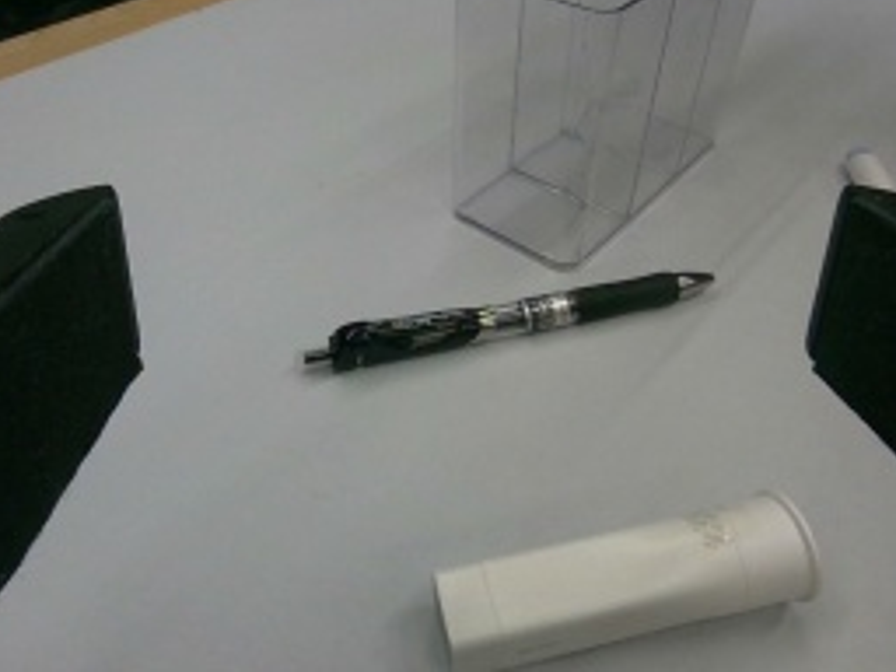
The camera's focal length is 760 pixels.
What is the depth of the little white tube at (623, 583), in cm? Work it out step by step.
True span: about 8.8 cm
Edge pixels: (447, 625), (811, 539)
Span in pixels = sqrt((811 - 447)^2 + (625 - 539)^2) = 374 px
Depth = focal length * true span / span in pixels = 760 * 8.8 / 374 = 17.9 cm
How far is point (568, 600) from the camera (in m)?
0.171
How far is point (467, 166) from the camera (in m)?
0.294
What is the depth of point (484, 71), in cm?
26.4
